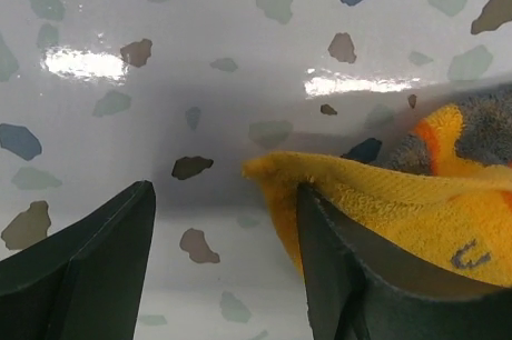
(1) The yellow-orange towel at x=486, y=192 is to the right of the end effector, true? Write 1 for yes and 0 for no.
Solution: 1
